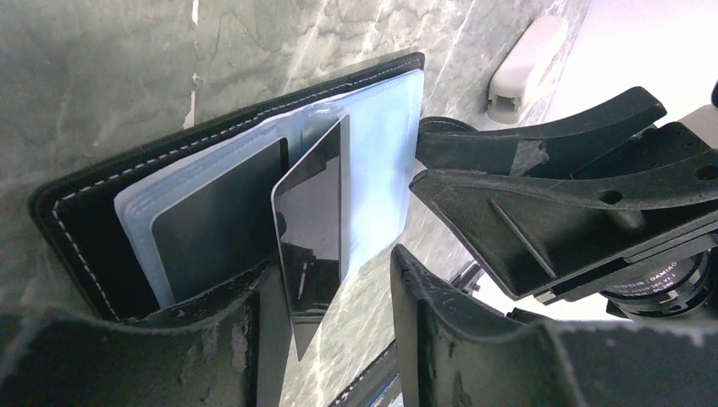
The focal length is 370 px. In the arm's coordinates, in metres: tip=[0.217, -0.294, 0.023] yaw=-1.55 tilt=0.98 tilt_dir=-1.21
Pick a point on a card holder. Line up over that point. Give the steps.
Card holder: pixel (73, 214)
Where the gripper would land: (326, 240)
Error right in the picture ≈ -0.073 m
Error up in the picture ≈ 0.054 m
Picture right, in the arm's axes = (cos(yaw), sin(yaw)) = (cos(-1.55), sin(-1.55)) = (0.021, -1.000)
Picture up, in the arm's axes = (-sin(yaw), cos(yaw)) = (1.000, 0.021)
Move = error right × picture right + error up × picture up = -0.073 × (0.021, -1.000) + 0.054 × (1.000, 0.021) = (0.052, 0.074) m
Goal = tip + move = (0.217, -0.294) + (0.052, 0.074) = (0.269, -0.220) m
Distance to move = √(0.052² + 0.074²) = 0.090 m
Lined up already (within 0.02 m)? 0.090 ≥ 0.02, so no
